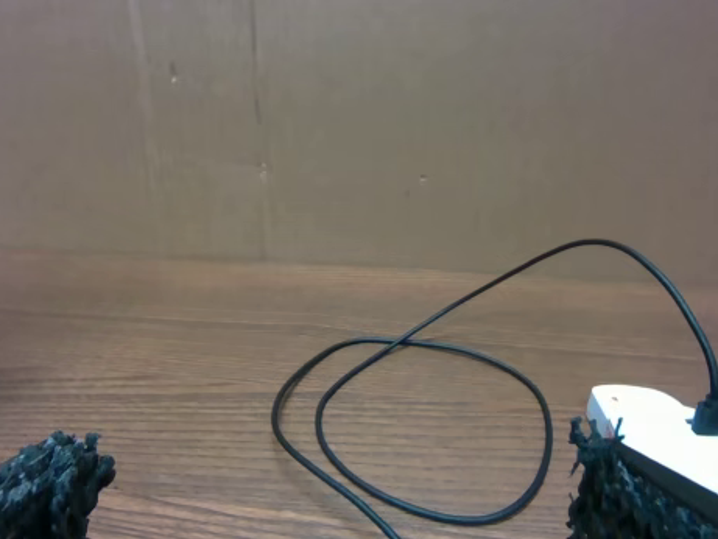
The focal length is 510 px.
Lateral offset, tool tip to the black plug at <712, 410>?
1. 20 cm right
2. 20 cm left
1
How much further along its pointing direction must the tool tip go to reach the level of the black plug at <712, 410>?
1. 4 cm
2. 10 cm
3. 15 cm
4. 7 cm
3
